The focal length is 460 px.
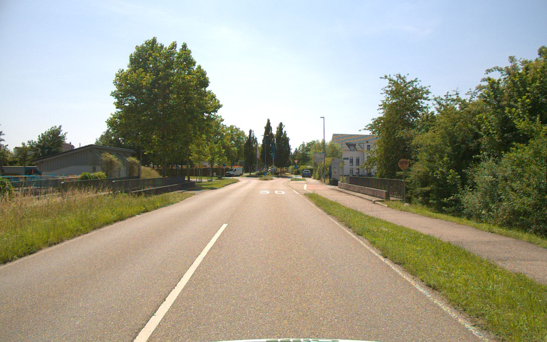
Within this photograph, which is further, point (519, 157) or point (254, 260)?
point (519, 157)

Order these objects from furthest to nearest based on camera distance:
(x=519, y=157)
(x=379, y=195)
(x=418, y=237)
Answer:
(x=379, y=195) → (x=519, y=157) → (x=418, y=237)

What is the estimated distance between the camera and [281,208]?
17.7m

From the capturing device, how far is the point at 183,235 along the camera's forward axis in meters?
10.2

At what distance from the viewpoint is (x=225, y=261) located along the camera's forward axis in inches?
292

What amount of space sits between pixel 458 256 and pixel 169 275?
497 cm

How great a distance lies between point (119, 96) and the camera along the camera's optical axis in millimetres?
40693

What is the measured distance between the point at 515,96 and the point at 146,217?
47.9 feet

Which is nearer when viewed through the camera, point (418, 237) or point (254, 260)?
point (254, 260)

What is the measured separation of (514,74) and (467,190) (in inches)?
208

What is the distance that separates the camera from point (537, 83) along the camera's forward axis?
1833 cm

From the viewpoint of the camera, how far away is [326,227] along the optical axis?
11.9 m

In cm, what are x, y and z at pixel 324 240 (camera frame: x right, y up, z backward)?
(97, -145, -974)

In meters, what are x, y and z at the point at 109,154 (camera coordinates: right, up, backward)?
(-17.30, 1.31, -47.27)

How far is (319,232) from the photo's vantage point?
11.0 m

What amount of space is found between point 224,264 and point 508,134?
14.9 m

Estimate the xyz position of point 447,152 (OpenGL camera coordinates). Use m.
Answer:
(7.25, 0.63, -19.69)

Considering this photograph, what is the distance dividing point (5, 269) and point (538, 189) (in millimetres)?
13428

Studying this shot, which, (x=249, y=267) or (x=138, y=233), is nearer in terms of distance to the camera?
(x=249, y=267)

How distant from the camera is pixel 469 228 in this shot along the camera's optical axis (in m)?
13.3

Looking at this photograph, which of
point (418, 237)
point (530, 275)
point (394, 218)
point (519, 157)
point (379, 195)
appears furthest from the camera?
point (379, 195)

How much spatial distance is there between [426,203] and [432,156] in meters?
2.11

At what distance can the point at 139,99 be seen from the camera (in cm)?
4124
